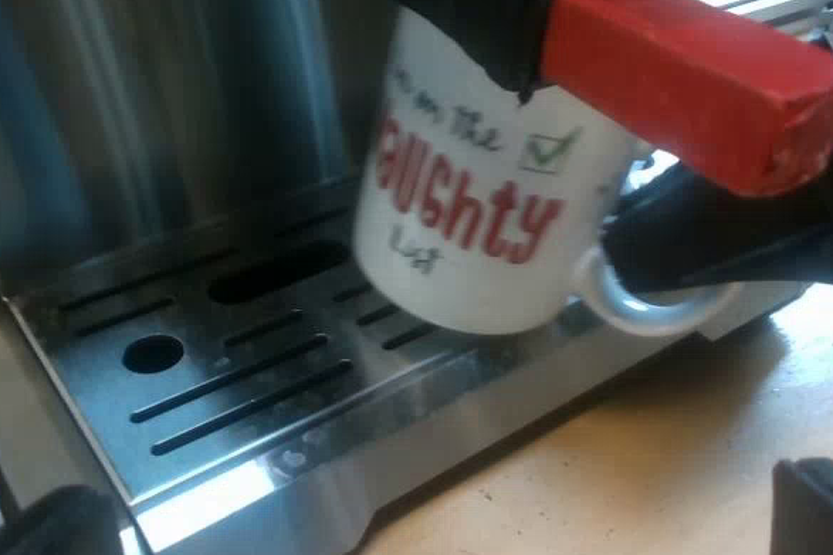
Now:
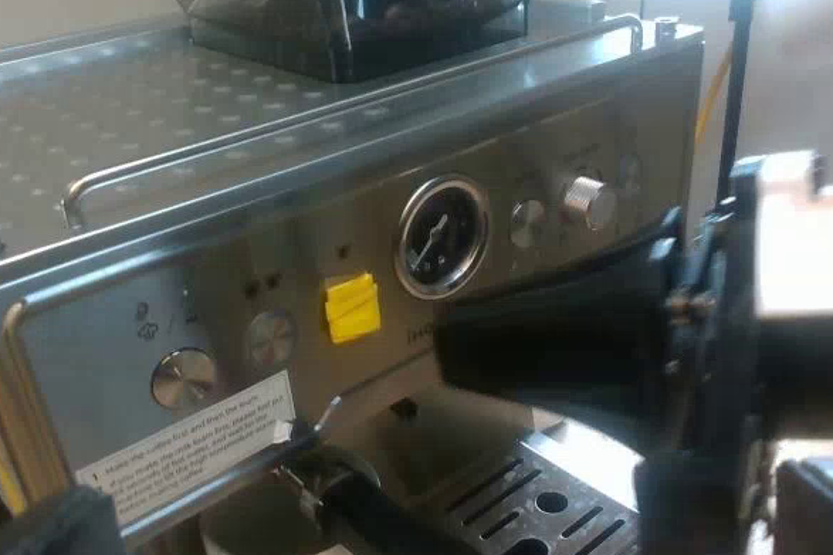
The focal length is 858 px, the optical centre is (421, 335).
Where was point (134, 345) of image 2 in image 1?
out of view
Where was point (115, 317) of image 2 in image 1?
out of view
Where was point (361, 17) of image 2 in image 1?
out of view
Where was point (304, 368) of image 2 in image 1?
out of view
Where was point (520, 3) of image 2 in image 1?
out of view
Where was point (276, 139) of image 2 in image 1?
out of view
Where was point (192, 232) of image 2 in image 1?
out of view
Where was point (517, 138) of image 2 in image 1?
out of view
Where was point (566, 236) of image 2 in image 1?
out of view
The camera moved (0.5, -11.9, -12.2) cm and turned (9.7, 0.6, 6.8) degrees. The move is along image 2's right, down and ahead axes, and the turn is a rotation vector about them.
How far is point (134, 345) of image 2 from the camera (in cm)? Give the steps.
In image 1: out of view, so can't triangulate
Depth: about 23.4 cm
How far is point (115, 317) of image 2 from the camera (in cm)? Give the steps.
In image 1: out of view, so can't triangulate
Depth: about 22.8 cm
